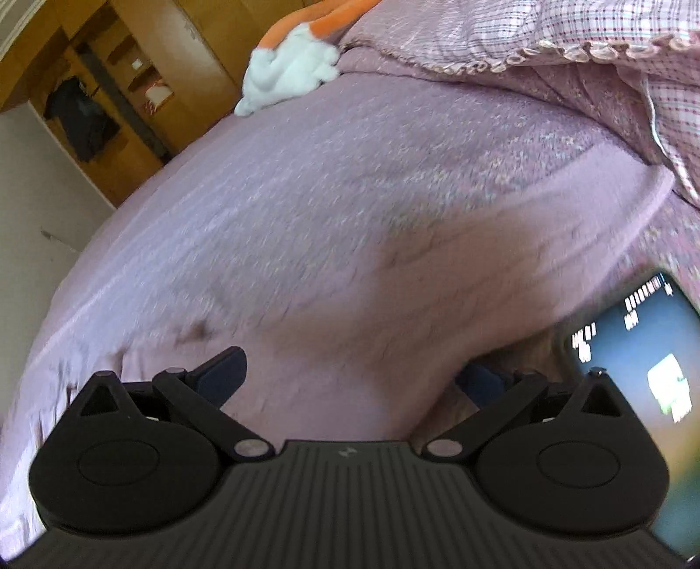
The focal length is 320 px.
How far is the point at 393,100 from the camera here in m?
0.396

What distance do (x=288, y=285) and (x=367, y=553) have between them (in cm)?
21.4

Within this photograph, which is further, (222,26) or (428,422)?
(222,26)

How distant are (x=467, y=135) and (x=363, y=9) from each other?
64.1 cm

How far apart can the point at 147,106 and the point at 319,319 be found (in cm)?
317.6

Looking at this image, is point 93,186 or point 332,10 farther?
point 93,186

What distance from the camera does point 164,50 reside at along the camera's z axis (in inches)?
72.19

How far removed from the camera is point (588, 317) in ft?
0.425

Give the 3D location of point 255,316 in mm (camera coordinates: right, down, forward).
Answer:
(-71, 27, 235)

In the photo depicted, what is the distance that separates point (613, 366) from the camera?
109 mm

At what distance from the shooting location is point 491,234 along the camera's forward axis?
0.186 m

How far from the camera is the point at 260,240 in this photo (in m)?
0.300

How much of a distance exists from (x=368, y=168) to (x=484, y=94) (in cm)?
16.6

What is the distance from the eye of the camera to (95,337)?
1.265ft

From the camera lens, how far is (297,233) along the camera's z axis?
0.278m

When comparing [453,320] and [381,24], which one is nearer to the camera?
[453,320]

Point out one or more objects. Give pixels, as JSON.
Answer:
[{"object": "phone", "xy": [647, 376]}]

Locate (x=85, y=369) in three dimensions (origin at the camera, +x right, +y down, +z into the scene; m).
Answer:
(-0.379, 0.127, 0.340)
